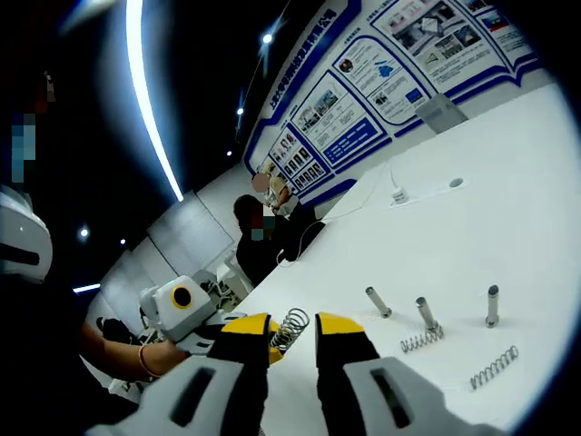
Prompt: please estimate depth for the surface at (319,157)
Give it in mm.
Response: Approx. 3032 mm

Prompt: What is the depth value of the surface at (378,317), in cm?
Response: Approx. 23.7 cm

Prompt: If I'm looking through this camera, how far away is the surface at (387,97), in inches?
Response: Approx. 62.0 in

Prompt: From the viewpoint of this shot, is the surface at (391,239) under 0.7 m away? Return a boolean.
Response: True

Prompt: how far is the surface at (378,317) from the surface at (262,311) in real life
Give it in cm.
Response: Approx. 38.4 cm

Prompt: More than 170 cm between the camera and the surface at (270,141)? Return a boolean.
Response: True

